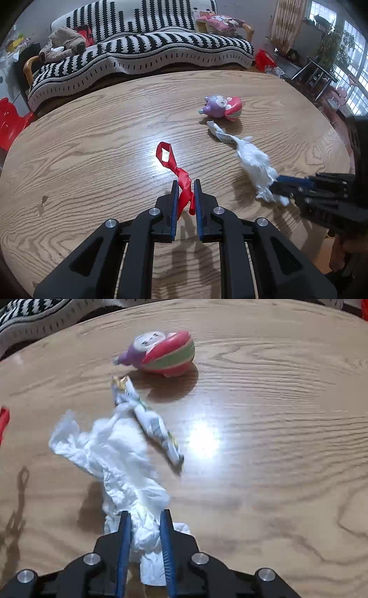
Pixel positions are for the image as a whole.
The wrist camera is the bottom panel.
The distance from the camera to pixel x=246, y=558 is 5.0 in.
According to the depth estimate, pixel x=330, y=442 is 6.4 in from the camera.
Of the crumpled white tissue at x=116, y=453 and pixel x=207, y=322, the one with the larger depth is pixel x=207, y=322.
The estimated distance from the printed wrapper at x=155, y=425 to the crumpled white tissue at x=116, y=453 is 2.1 in.
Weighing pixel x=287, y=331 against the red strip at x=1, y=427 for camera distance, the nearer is the red strip at x=1, y=427.
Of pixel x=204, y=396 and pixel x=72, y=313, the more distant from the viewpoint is pixel x=72, y=313.
